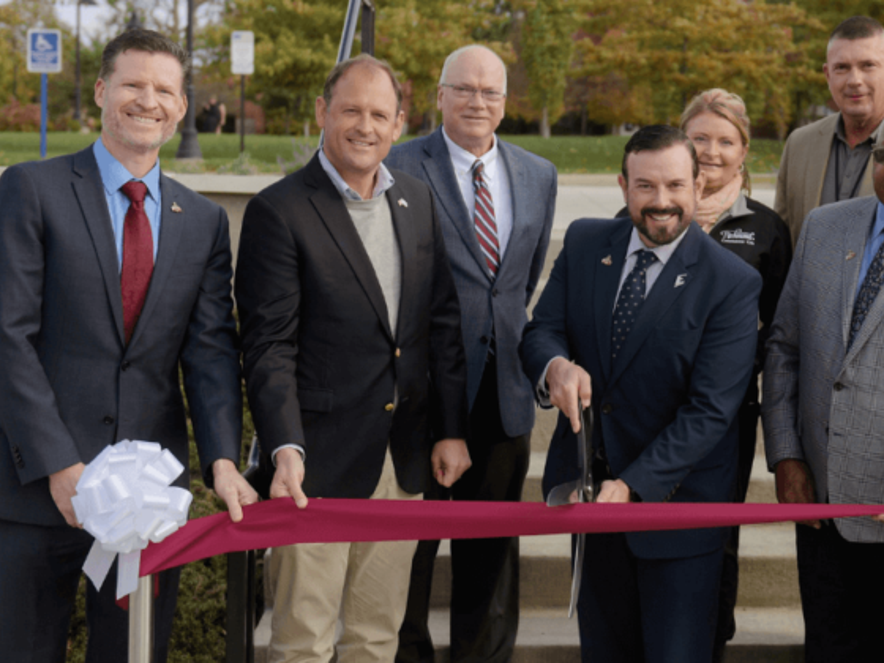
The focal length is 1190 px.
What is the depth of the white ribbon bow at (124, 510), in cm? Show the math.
Opposite edges: (123, 440), (123, 598)
Real size ≈ 35.2 cm
Size in pixels = 598 − 440 = 158 px
Depth = focal length × real size / size in pixels = 1190 × 35.2 / 158 = 265.1 cm
